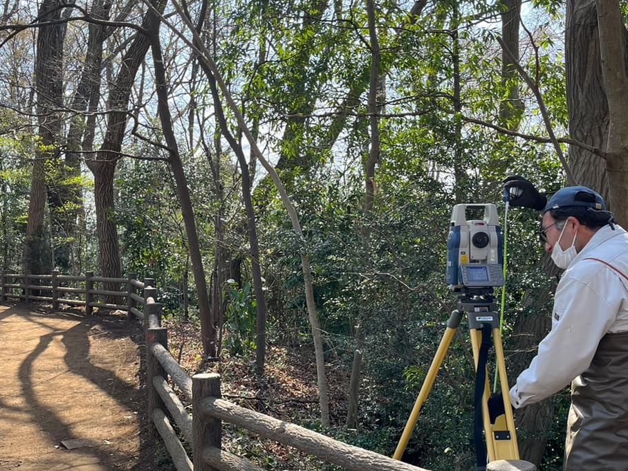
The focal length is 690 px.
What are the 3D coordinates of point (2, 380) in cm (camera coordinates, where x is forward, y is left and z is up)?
(914, 421, -196)

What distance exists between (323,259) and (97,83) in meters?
6.27

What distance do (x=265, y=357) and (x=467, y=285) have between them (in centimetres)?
702

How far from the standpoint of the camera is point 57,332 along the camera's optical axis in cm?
1258

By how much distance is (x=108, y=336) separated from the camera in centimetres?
1183

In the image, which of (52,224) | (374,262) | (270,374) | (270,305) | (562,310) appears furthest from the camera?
(52,224)

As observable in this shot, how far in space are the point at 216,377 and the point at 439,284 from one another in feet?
6.74

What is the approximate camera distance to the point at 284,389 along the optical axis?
338 inches

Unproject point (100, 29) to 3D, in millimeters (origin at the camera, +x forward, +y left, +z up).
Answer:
(12250, 3721, 3575)

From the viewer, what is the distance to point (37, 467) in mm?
5883

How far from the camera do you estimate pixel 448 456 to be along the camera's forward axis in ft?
18.7

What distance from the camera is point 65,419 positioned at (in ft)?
24.1

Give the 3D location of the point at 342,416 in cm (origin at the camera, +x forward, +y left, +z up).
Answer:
(762, -31, -202)

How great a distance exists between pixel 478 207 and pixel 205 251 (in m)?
10.4

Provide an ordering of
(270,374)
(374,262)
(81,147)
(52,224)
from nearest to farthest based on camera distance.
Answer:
1. (374,262)
2. (270,374)
3. (81,147)
4. (52,224)

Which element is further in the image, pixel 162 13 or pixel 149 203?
pixel 149 203

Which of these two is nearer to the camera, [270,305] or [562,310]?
[562,310]

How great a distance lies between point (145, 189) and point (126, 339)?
4.65 m

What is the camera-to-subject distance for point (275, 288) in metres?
11.3

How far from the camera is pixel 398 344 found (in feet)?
19.4

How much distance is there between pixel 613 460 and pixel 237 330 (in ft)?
28.1

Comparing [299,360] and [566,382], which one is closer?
[566,382]

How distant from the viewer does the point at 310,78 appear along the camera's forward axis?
6916mm
